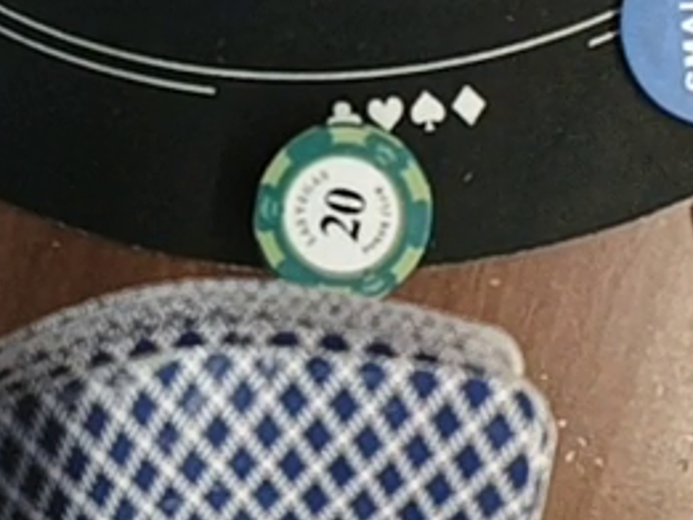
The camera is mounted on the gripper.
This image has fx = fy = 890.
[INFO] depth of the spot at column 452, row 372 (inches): 2.7
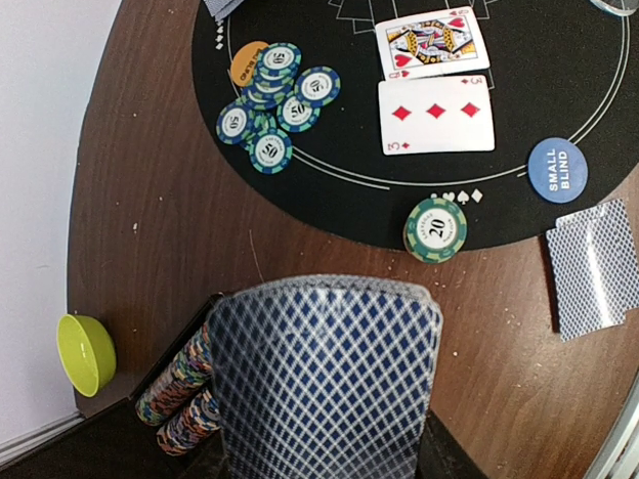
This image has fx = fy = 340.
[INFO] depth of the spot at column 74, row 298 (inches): 17.1
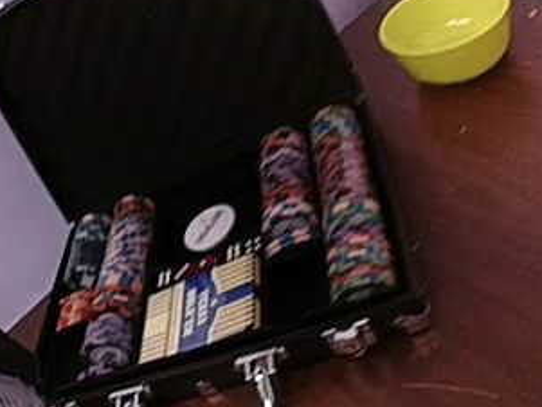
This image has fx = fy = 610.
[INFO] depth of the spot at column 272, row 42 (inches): 18.9
